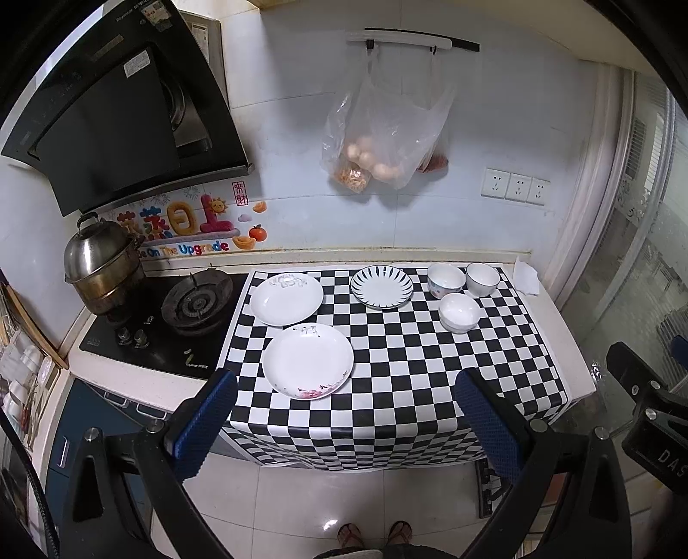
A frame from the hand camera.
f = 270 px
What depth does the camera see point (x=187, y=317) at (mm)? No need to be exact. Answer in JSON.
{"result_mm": 666}
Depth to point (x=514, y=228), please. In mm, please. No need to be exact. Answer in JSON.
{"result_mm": 751}
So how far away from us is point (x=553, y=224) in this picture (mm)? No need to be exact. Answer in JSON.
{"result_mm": 715}
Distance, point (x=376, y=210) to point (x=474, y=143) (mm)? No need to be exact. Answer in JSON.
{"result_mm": 358}
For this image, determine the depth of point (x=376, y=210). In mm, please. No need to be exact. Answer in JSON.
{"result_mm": 753}
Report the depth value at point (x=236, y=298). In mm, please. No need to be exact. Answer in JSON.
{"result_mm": 739}
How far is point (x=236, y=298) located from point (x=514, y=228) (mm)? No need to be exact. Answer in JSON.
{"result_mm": 933}
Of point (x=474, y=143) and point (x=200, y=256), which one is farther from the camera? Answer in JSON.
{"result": "point (x=200, y=256)"}
